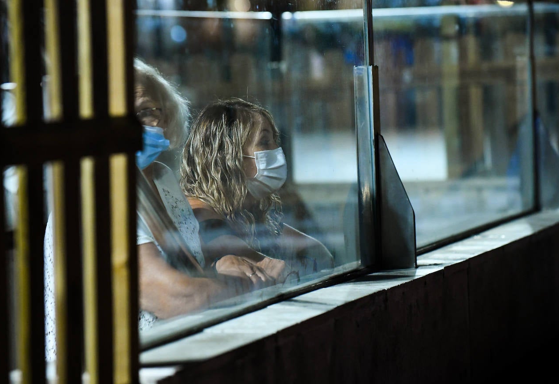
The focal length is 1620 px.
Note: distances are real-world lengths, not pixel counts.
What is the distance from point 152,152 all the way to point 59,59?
1639 mm

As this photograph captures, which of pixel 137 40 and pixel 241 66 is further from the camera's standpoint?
pixel 241 66

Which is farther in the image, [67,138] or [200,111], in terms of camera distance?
[200,111]

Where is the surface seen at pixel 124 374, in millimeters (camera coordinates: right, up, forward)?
(-407, -479, 4244)

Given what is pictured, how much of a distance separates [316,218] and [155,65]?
1749mm

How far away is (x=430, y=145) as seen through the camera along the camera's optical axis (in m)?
11.4

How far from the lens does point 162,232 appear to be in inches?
218

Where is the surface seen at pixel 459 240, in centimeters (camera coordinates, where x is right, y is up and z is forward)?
(95, -25, 861)

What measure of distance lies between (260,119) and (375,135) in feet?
3.41

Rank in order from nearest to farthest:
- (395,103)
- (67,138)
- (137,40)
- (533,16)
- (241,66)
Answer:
(67,138) < (137,40) < (241,66) < (395,103) < (533,16)

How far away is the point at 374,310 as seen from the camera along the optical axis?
617 centimetres

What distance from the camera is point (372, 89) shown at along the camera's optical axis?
717 cm

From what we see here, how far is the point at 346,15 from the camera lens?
7.07 m

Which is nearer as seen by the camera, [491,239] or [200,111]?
[200,111]

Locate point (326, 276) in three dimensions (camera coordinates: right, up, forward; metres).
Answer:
(0.19, -0.35, 6.73)

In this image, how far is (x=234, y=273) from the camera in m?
5.95

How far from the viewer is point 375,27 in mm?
7362

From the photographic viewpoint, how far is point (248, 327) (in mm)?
5312

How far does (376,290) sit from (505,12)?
4438 millimetres

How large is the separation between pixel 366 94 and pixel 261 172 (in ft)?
3.56

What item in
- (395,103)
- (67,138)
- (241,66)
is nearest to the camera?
(67,138)

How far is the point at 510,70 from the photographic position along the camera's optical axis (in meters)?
10.7

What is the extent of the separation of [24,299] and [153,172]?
1.75 meters
